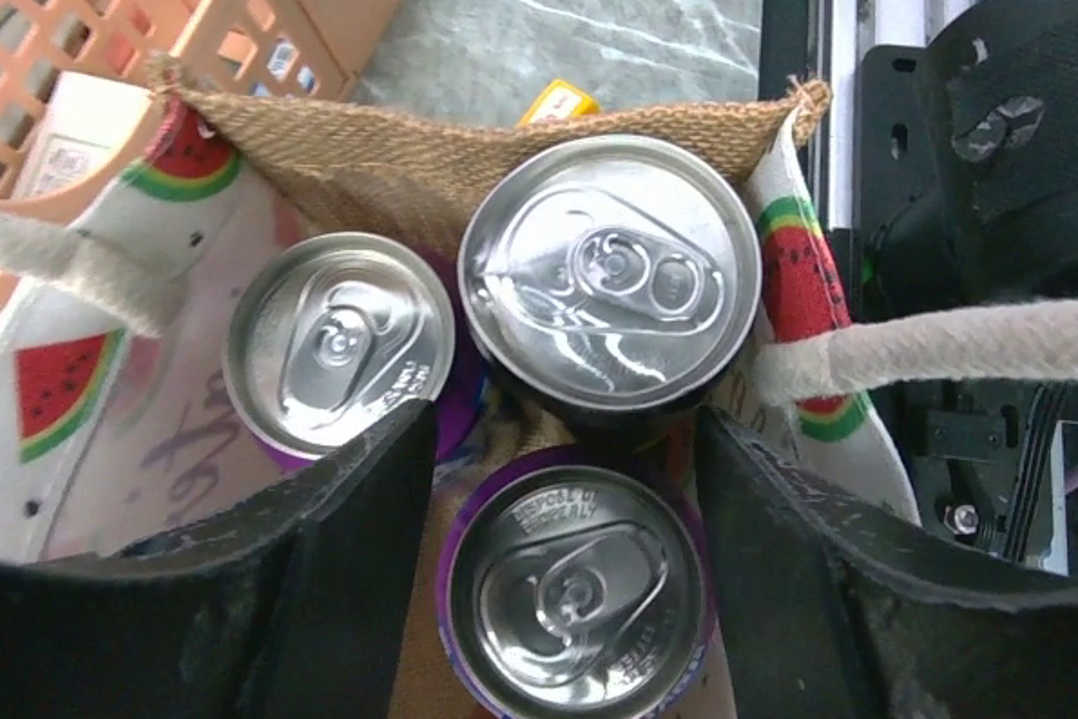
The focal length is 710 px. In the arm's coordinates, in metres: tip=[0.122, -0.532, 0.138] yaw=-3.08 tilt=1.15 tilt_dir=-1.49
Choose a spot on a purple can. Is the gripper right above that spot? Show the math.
Purple can: at (577, 616)
Spot straight below the gripper: (578, 429)
Offset right in the picture ~ 0.000 m
Offset up in the picture ~ -0.038 m
Picture right, in the arm's axes = (cos(yaw), sin(yaw)) = (cos(-3.08), sin(-3.08)) = (-0.998, -0.062)
Picture up, in the arm's axes = (-sin(yaw), cos(yaw)) = (0.062, -0.998)
Move = offset right * picture right + offset up * picture up = 0.000 * (-0.998, -0.062) + (-0.038) * (0.062, -0.998) = (-0.002, 0.038) m
New position = tip + move = (0.122, -0.532) + (-0.002, 0.038) = (0.120, -0.494) m
Distance to move = sqrt((-0.002)**2 + 0.038**2) = 0.038 m
Lined up (within 0.02 m)? 0.038 >= 0.02, so no
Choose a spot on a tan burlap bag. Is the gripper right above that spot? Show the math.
Tan burlap bag: at (399, 176)
Spot straight below the gripper: (578, 429)
Offset right in the picture ~ -0.039 m
Offset up in the picture ~ 0.052 m
Picture right, in the arm's axes = (cos(yaw), sin(yaw)) = (cos(-3.08), sin(-3.08)) = (-0.998, -0.062)
Picture up, in the arm's axes = (-sin(yaw), cos(yaw)) = (0.062, -0.998)
Move = offset right * picture right + offset up * picture up = -0.039 * (-0.998, -0.062) + 0.052 * (0.062, -0.998) = (0.042, -0.049) m
New position = tip + move = (0.122, -0.532) + (0.042, -0.049) = (0.164, -0.581) m
Distance to move = sqrt(0.042**2 + (-0.049)**2) = 0.065 m
Lined up (within 0.02 m)? 0.065 >= 0.02, so no
